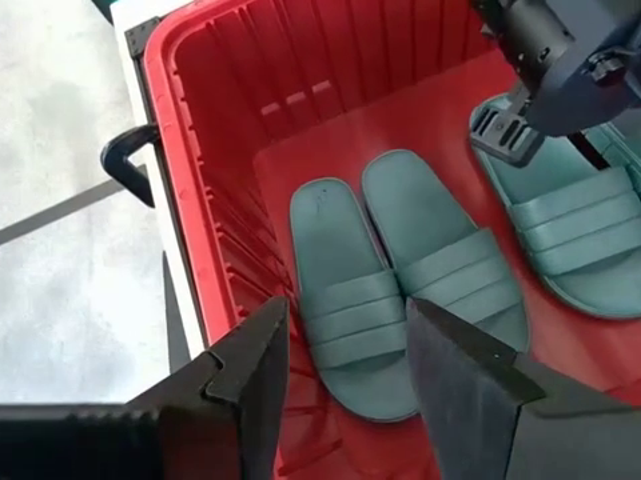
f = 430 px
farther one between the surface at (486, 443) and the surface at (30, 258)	surface at (30, 258)
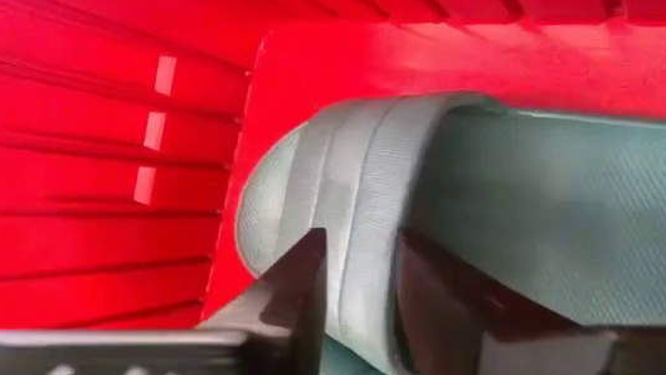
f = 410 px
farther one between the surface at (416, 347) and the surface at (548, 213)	surface at (548, 213)
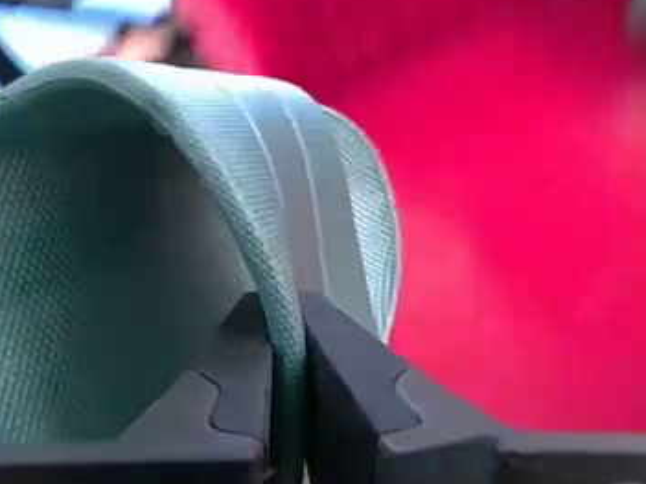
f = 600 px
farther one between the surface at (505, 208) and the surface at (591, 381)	surface at (505, 208)
